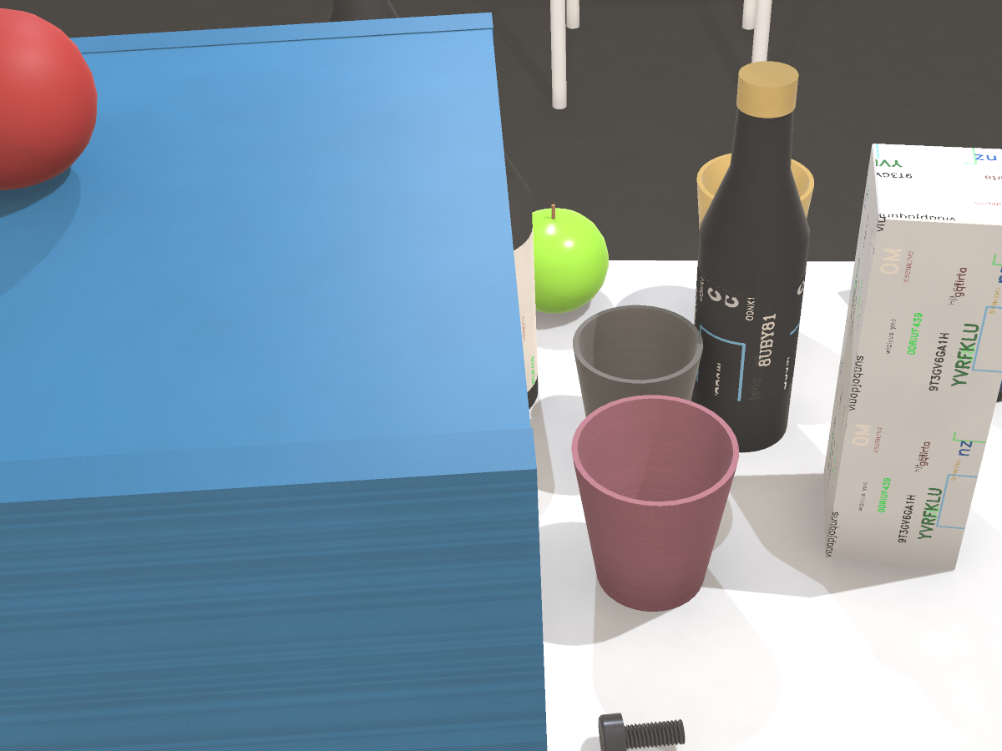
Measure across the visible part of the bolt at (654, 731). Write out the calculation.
Physical size ≈ 4.1 cm
Edge pixels: (599, 731), (684, 731)
Apparent size = 684 - 599 = 85 px
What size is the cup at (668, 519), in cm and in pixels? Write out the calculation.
Physical size ≈ 11.1 cm
Edge pixels: (644, 395), (685, 602)
Apparent size = √((685 - 644)² + (602 - 395)²) = 211 px
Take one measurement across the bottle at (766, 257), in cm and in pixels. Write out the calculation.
Physical size ≈ 5.9 cm
Edge pixels: (698, 252), (807, 260)
Apparent size = √((807 - 698)² + (260 - 252)²) = 109 px
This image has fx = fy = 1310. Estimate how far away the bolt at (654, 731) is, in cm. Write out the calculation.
Depth = focal length · physical size / apparent size = 1310 · 4.1 / 85 = 63.2 cm
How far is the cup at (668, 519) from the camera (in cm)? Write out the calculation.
Depth = focal length · physical size / apparent size = 1310 · 11.1 / 211 = 68.9 cm
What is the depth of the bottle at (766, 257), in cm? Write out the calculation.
Depth = focal length · physical size / apparent size = 1310 · 5.9 / 109 = 70.9 cm
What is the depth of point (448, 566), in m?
0.344
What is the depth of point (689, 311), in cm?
90.1
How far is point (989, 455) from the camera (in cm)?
77.5
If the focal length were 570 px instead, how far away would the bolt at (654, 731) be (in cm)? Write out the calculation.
Depth = focal length · physical size / apparent size = 570 · 4.1 / 85 = 27.5 cm
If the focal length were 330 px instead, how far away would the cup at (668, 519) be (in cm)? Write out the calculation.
Depth = focal length · physical size / apparent size = 330 · 11.1 / 211 = 17.4 cm
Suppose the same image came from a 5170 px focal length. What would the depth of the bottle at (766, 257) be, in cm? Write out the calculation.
Depth = focal length · physical size / apparent size = 5170 · 5.9 / 109 = 279.8 cm
